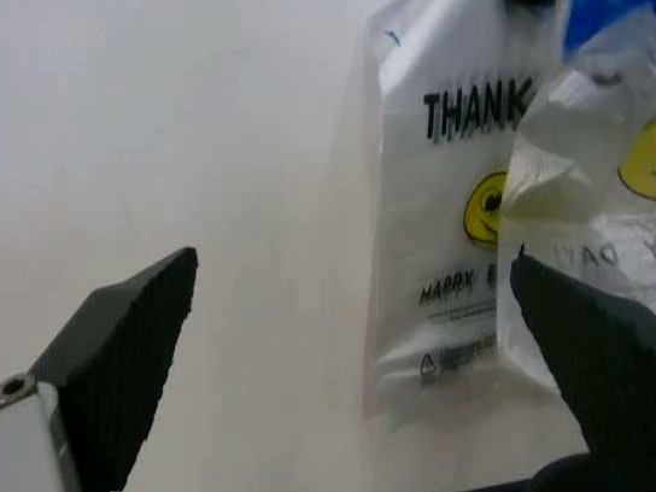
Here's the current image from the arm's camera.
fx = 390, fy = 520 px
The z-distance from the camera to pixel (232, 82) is 38 centimetres.
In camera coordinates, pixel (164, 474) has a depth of 47 centimetres.
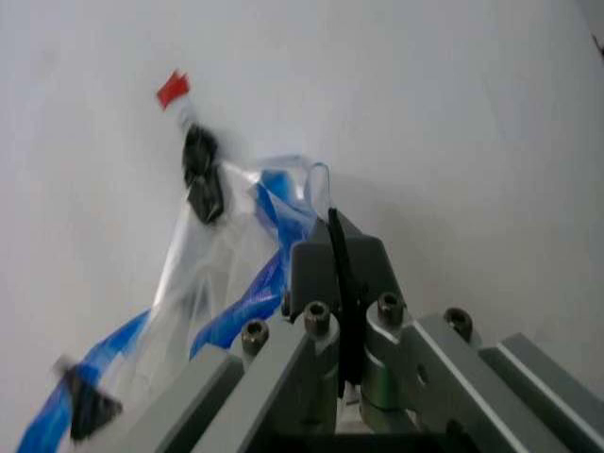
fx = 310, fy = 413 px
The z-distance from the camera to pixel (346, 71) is 45 centimetres.
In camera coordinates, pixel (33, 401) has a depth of 66 centimetres.
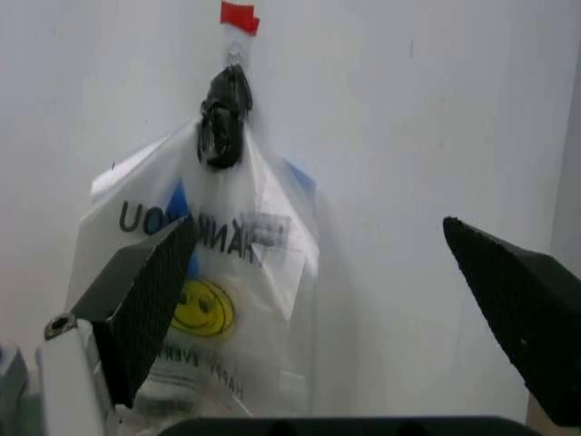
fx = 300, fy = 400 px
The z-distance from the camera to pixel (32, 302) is 46 centimetres.
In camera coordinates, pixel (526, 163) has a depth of 44 centimetres.
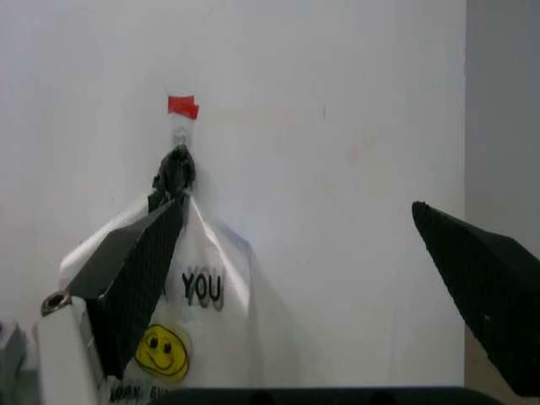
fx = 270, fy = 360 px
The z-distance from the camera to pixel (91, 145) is 52 centimetres.
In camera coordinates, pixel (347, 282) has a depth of 47 centimetres.
